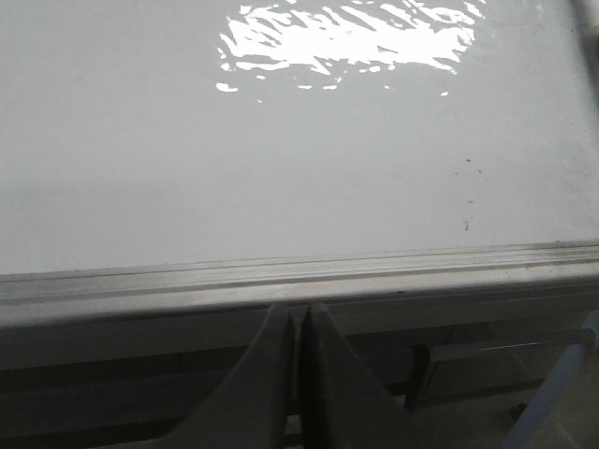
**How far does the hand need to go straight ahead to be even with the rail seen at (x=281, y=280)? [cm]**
7.4 centimeters

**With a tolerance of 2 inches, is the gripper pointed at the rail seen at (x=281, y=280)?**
yes

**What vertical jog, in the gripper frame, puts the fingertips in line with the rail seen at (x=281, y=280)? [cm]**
down by 2.6 centimeters

